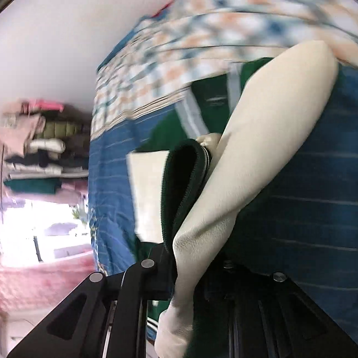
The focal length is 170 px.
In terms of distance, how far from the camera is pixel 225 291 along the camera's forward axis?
6.0cm

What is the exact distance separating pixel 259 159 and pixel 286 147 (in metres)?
0.015

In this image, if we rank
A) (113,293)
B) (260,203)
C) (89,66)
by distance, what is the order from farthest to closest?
(89,66)
(260,203)
(113,293)

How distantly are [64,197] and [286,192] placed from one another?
1.923m

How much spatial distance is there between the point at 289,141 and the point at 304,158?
0.059 meters

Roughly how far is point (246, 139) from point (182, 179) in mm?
42

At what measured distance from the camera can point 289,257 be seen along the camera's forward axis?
107 millimetres

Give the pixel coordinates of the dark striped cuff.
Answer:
(185,176)

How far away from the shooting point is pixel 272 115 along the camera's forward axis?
2.52 inches

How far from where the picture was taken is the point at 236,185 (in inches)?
2.83

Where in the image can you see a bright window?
(36, 228)

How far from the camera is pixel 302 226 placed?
0.102 meters

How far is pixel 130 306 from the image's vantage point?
47 mm

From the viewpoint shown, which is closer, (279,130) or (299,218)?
(279,130)

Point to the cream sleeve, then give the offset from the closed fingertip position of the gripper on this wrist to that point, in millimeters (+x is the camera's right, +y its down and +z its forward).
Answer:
[257, 143], offset (27, -58, -59)

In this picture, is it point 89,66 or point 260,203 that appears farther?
point 89,66

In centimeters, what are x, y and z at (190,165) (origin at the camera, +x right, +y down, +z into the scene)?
(0.6, -0.8, 9.6)

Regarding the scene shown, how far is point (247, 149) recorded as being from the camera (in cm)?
7.1

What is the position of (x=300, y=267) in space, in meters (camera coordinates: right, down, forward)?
(0.100, 0.073, 0.098)

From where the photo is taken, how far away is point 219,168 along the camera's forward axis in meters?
0.079
